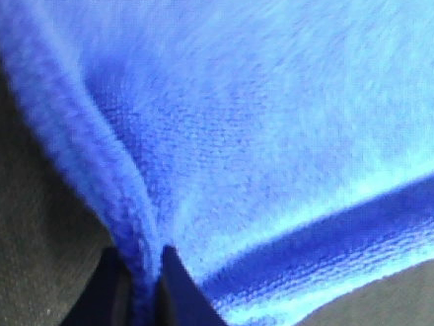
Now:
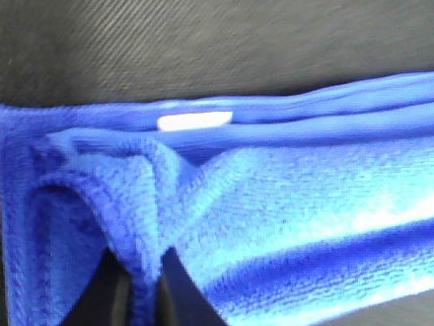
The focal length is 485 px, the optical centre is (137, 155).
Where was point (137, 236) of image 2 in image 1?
moved
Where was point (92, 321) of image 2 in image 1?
on the gripper
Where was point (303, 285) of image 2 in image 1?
moved
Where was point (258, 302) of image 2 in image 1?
moved
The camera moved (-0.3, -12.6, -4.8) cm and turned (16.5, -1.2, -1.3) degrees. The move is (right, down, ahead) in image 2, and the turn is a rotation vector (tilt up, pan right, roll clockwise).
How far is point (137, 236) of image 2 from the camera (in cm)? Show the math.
Match in image 1: it moved, so can't triangulate
Estimated depth ≈ 9.9 cm
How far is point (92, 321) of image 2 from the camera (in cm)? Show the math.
Match in image 1: it moves with the camera, so can't triangulate
Estimated depth ≈ 8.3 cm
